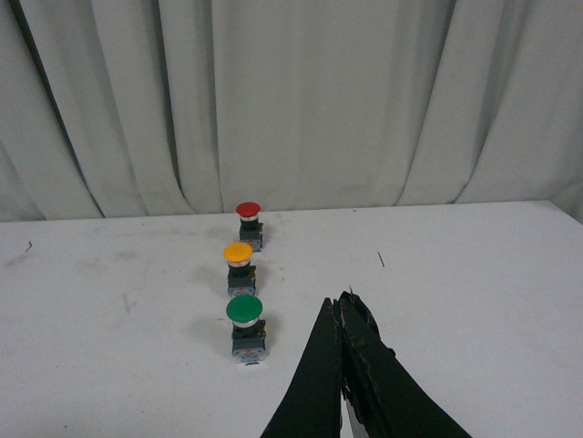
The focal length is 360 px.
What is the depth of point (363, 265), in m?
0.558
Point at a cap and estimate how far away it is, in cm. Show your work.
Pixel: (246, 307)
Edge pixels: (226, 311), (261, 311)
Span in pixels = 261 − 226 = 35 px
Real span ≈ 3.7 cm
Distance = focal length × real span / span in pixels = 360 × 3.7 / 35 = 38.1 cm
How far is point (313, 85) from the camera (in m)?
0.551
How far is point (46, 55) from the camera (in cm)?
49.8
